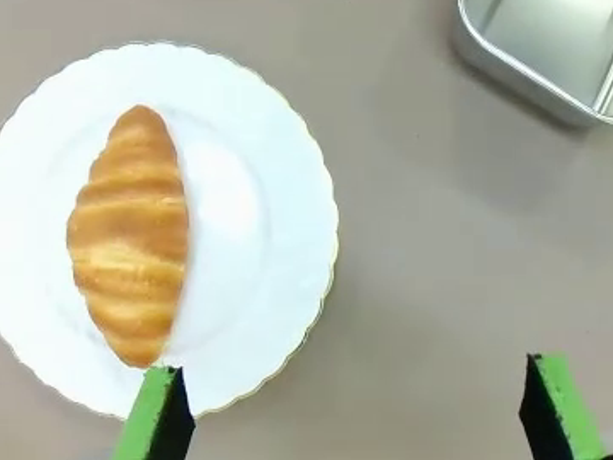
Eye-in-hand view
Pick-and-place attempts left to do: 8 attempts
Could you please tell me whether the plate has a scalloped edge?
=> Yes, the plate has a scalloped edge.
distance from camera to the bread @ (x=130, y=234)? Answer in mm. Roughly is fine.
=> 315 millimeters
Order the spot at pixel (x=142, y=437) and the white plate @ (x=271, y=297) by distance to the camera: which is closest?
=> The spot at pixel (x=142, y=437)
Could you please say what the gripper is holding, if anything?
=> The gripper isn't holding anything; its jaws are open.
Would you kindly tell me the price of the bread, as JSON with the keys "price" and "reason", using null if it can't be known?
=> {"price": null, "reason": "The photo doesn't show what the bread costs, so I can't tell."}
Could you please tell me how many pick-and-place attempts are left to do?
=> There are 8 attempts left to do.
